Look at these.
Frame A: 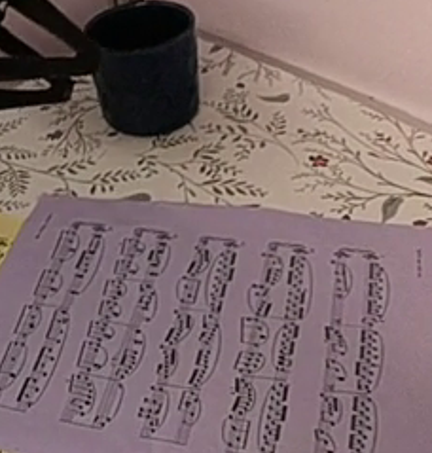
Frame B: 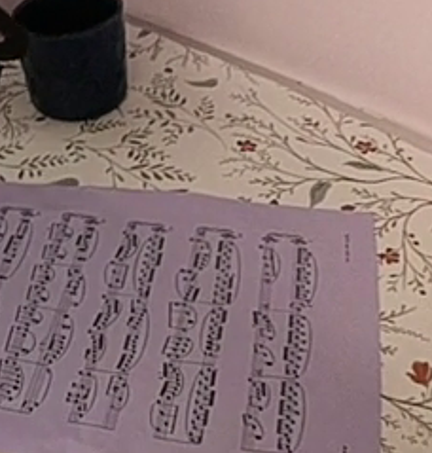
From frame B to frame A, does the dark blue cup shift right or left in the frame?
right
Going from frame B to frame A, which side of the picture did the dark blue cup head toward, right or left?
right
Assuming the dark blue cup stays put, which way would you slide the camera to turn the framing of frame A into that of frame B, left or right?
right
